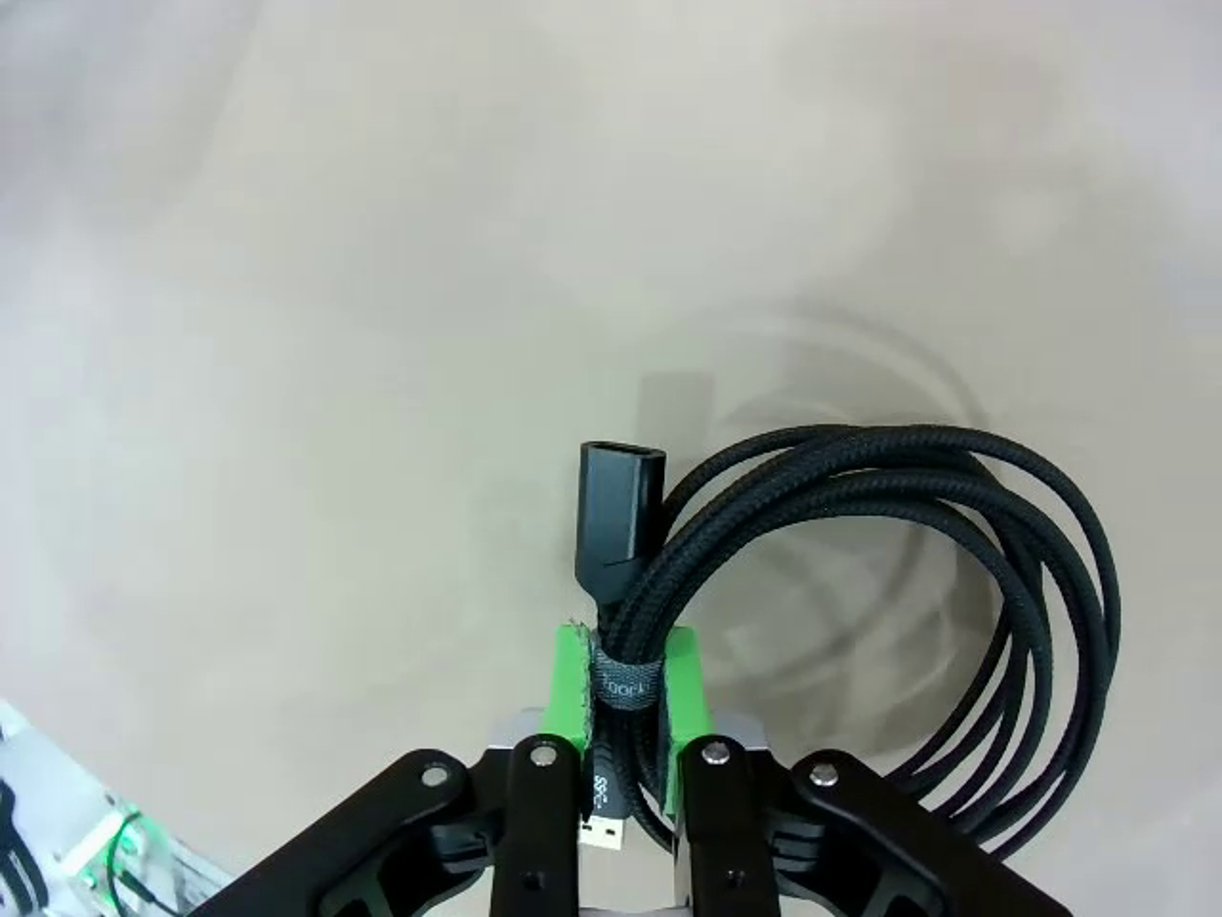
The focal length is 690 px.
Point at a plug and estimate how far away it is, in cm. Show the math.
Pixel: (619, 503)
Endpoints: (611, 614), (624, 445)
Span in pixels = √((624 − 611)² + (614 − 445)²) = 169 px
True span ≈ 3.4 cm
Distance from the camera = focal length × true span / span in pixels = 690 × 3.4 / 169 = 13.9 cm
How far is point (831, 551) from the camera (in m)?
0.17
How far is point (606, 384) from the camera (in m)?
0.17
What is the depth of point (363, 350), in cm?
17.8
